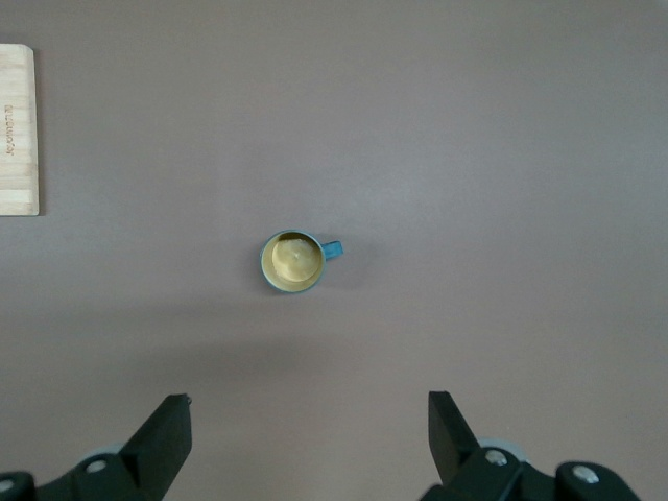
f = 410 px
Is there more horizontal room between the cutting board at (19, 187) and the left edge of the photo than between it and the right edge?
no
If the cutting board at (19, 187) were pushed a little toward the right edge of the frame, would it get farther from the centre?
no
